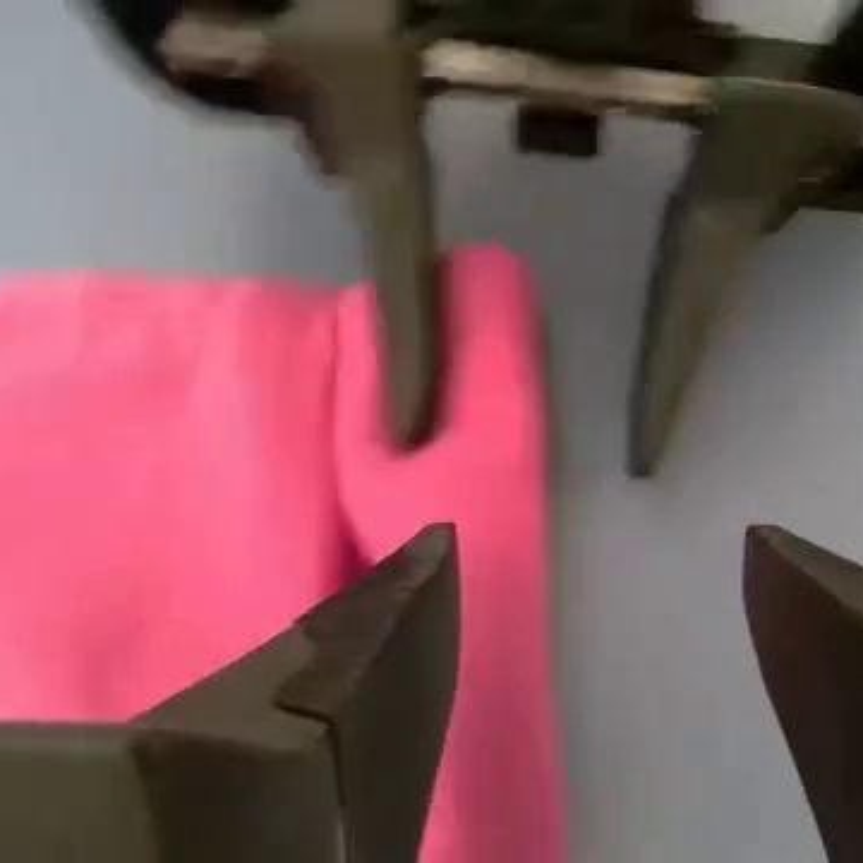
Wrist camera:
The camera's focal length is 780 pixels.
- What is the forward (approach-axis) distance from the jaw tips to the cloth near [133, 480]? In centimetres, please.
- The approach-axis offset between the TCP and the cloth near [133, 480] is 5.8 cm.
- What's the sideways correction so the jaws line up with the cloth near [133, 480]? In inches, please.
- The sideways correction needed to align the end effector with the cloth near [133, 480] is 3.9 in left.
